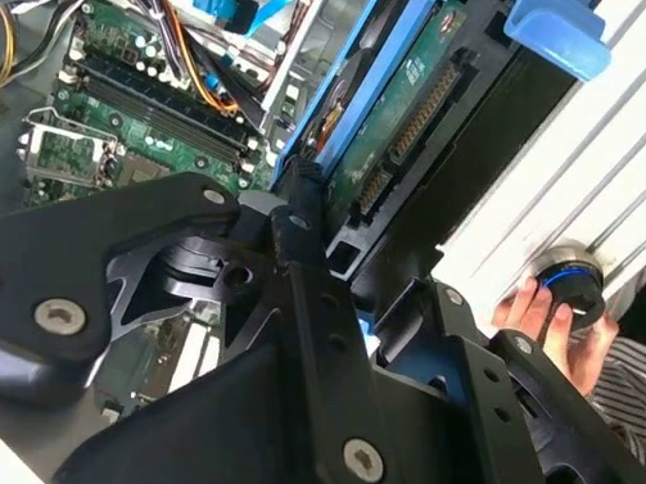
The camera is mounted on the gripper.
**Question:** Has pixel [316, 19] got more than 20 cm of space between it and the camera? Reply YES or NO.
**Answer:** YES

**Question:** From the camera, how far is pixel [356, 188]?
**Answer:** About 0.129 m

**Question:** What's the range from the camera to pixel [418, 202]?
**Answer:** About 0.123 m

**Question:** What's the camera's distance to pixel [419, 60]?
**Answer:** About 0.124 m

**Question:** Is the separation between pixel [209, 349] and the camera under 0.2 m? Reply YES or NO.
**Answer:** NO

